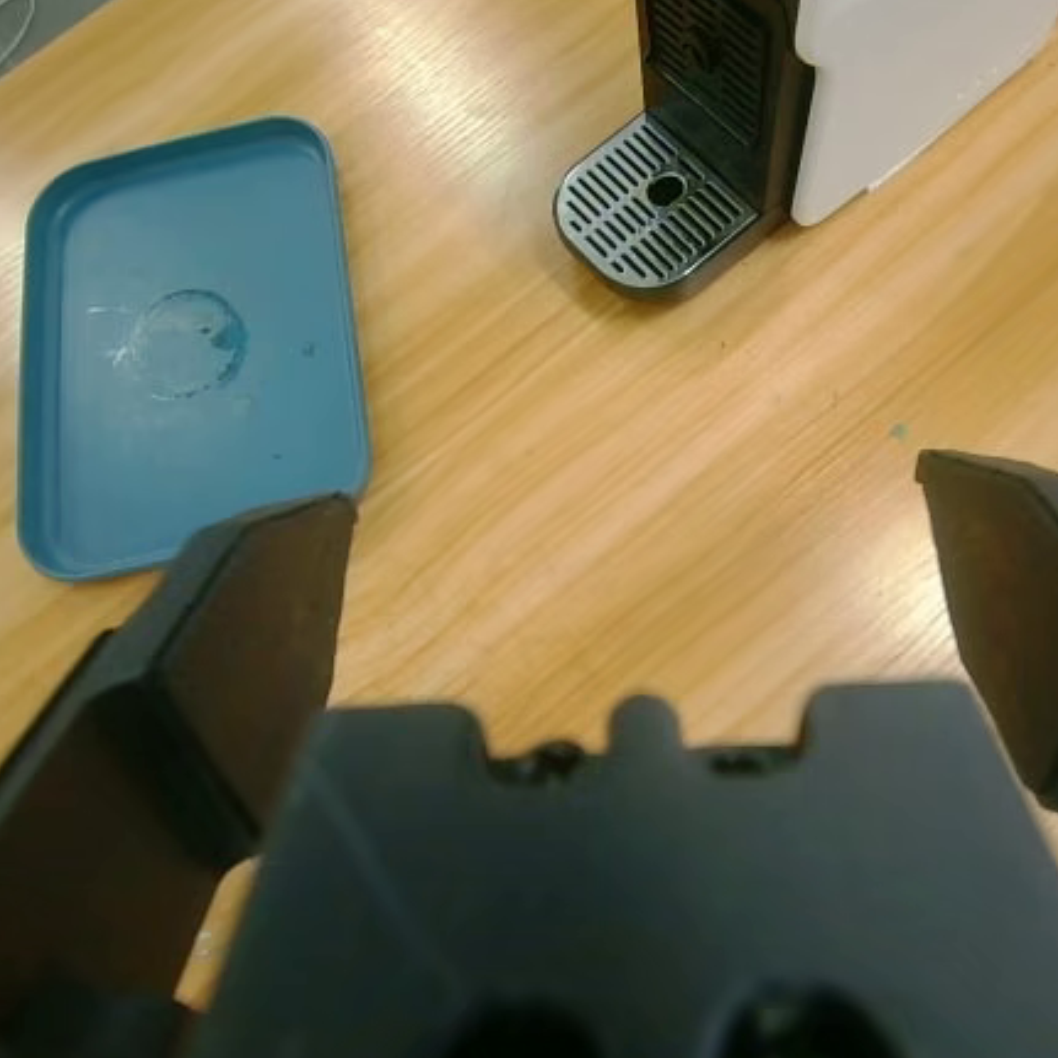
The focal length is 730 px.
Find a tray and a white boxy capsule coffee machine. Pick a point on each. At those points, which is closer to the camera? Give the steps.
Tray: at (190, 389), depth ≈ 36.6 cm
White boxy capsule coffee machine: at (816, 42), depth ≈ 25.3 cm
Comparison: 25.3 < 36.6
Closer to the camera: white boxy capsule coffee machine
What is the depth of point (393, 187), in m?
0.390
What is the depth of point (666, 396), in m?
0.351
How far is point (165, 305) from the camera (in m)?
0.380
